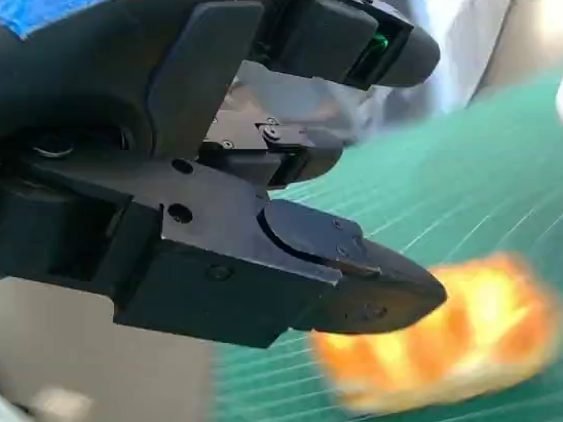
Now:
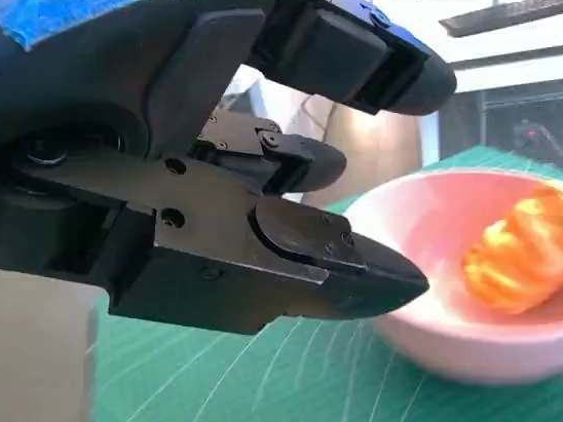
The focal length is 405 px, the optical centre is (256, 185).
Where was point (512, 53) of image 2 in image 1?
out of view
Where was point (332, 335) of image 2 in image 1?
[541, 236]
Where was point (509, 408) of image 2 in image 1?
out of view
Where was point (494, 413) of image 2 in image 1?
out of view
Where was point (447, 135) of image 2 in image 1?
out of view
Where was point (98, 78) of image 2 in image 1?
on the gripper
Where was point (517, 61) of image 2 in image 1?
out of view
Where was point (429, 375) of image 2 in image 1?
out of view
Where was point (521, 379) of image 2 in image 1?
out of view
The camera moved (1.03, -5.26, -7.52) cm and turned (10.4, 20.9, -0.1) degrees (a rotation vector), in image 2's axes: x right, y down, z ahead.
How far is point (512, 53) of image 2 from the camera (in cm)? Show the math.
Match in image 1: out of view, so can't triangulate
Estimated depth ≈ 95.5 cm
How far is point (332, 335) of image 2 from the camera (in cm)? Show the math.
Match in image 1: (541, 236)
Lens distortion: small
With the camera's turn undone = (541, 236) rotated by (-10.4, -20.9, 0.1) degrees = (364, 300)
Shift in y = 300 - 335 = -35 px
Pixels from centre = 300 - 185 = 115 px
Depth = (focal length × move down - pixels from centre × move ahead) / shift = (405 × (-5.26) - 115 × (-7.52)) / (-35) = (-2130.3 - (-864.8)) / (-35) = -1265.5 / (-35) = 36.2 cm
